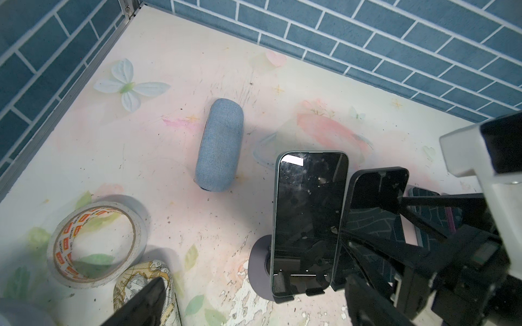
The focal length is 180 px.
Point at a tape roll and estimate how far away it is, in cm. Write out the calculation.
Pixel: (66, 273)
Endpoints: (72, 213), (118, 275)
Apparent size = √((118 − 72)² + (275 − 213)²) = 77 px
Real size ≈ 9.2 cm
Distance = focal length × real size ÷ apparent size = 180 × 9.2 ÷ 77 = 21.5 cm
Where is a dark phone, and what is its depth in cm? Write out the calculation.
Pixel: (312, 173)
Endpoints: (303, 293), (313, 152)
Apparent size = √((313 − 303)² + (293 − 152)²) = 141 px
Real size ≈ 14.2 cm
Distance = focal length × real size ÷ apparent size = 180 × 14.2 ÷ 141 = 18.1 cm
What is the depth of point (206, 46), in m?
0.41
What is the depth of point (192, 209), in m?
0.28
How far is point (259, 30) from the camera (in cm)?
45.6
